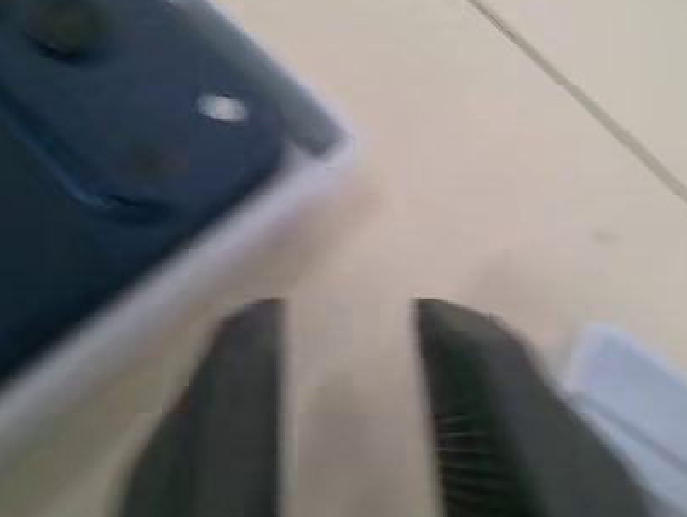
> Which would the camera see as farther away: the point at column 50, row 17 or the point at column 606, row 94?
The point at column 606, row 94, it's more distant.
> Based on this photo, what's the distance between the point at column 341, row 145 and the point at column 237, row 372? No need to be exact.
Straight line: 8 centimeters.
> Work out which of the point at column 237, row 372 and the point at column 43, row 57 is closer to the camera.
Looks like the point at column 237, row 372.
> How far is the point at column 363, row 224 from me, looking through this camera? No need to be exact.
Its depth is about 14 centimeters.
